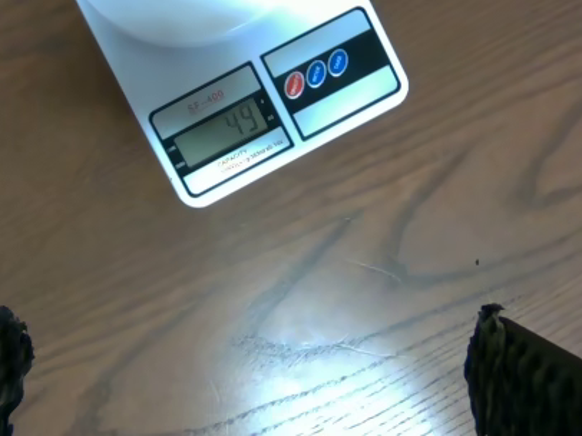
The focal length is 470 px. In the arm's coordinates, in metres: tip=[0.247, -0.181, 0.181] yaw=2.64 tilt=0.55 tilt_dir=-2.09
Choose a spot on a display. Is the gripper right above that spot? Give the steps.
Display: at (238, 122)
Where the gripper would land: (247, 262)
Gap right in the image ~ -0.006 m
Gap up in the image ~ 0.082 m
Image right, in the arm's axes = (cos(yaw), sin(yaw)) = (cos(2.64), sin(2.64)) = (-0.877, 0.481)
Image up, in the arm's axes = (-sin(yaw), cos(yaw)) = (-0.481, -0.877)
Move = gap right * image right + gap up * image up = -0.006 * (-0.877, 0.481) + 0.082 * (-0.481, -0.877) = (-0.034, -0.075) m
New position = tip + move = (0.247, -0.181) + (-0.034, -0.075) = (0.213, -0.256) m
Length of the move = sqrt((-0.034)**2 + (-0.075)**2) = 0.082 m
Lined up (within 0.02 m)? 0.082 >= 0.02, so no
